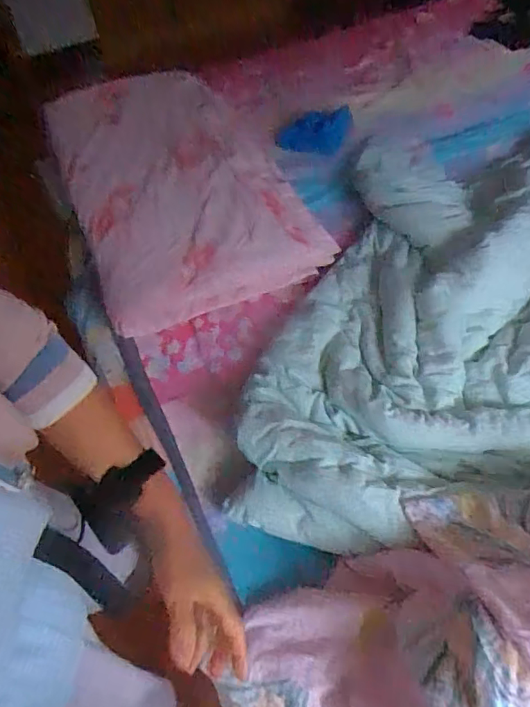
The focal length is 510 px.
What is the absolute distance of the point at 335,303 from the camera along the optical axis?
105.4 cm

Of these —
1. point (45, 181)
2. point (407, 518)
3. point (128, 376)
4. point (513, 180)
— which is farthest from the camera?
point (45, 181)

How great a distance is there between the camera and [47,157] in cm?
124.0

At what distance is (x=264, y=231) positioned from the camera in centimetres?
113.1

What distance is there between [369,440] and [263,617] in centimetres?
31.3

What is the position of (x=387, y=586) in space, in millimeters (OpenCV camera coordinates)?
(166, 315, 694)

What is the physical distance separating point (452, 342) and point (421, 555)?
372 millimetres

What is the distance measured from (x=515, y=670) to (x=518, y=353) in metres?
0.541

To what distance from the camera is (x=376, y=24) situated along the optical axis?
1.487 metres

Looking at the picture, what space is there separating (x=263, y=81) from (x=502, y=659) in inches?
67.14

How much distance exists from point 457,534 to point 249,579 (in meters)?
0.311

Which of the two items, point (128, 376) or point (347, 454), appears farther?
point (128, 376)

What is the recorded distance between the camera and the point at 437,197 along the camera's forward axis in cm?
111.9

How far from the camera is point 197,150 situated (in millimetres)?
1240

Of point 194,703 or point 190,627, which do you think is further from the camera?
point 194,703

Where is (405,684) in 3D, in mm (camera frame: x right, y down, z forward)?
(168, 396, 616)

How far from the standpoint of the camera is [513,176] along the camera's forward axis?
113.8cm

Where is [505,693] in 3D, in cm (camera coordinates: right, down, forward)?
(24.1, 33.9, 51.4)

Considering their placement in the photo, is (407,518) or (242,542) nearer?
(407,518)

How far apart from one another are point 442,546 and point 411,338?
37.7cm

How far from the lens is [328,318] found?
102.7 cm

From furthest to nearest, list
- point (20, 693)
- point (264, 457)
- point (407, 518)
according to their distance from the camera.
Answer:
1. point (264, 457)
2. point (407, 518)
3. point (20, 693)

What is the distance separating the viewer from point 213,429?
90.5 centimetres
